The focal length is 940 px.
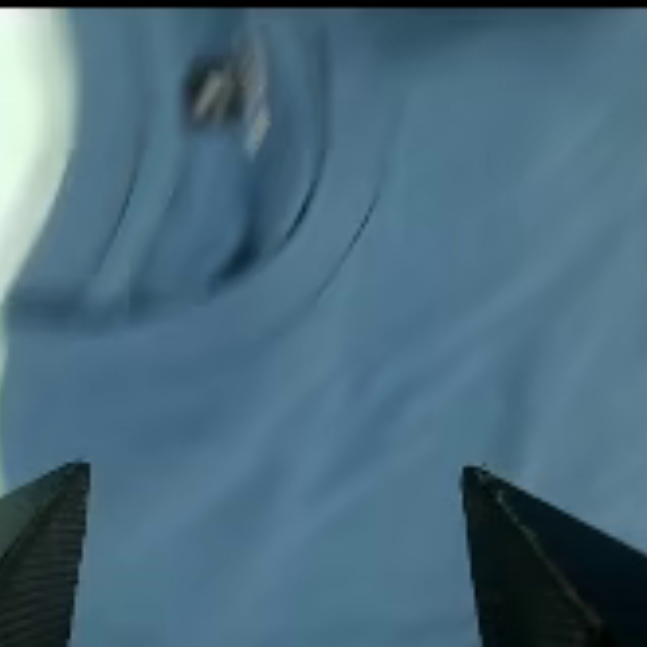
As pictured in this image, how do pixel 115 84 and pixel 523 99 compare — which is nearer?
pixel 115 84

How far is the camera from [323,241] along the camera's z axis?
0.30 meters

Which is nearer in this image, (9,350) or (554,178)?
(9,350)

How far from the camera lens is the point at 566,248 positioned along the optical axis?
0.34m

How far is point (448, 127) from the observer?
303 mm

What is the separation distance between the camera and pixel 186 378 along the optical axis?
29.1 cm

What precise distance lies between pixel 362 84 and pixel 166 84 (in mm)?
61

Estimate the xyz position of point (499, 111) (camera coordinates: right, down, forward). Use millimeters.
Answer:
(57, -69, 311)

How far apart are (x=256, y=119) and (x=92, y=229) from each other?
0.186 feet

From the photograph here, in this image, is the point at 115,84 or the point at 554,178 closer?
the point at 115,84

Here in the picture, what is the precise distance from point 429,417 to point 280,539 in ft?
0.23

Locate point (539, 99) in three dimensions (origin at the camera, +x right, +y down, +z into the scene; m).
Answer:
(0.071, -0.073, 0.315)

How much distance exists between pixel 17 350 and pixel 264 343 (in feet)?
0.25

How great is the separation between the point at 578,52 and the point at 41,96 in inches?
6.96

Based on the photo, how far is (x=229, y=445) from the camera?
0.31 m

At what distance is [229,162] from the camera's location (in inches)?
10.73

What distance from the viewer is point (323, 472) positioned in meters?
0.33

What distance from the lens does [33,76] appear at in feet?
0.78

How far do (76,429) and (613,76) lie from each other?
21.3 cm

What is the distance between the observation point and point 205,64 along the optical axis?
26.0 cm

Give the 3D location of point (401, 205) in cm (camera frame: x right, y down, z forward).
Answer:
(2.5, -3.8, 30.6)
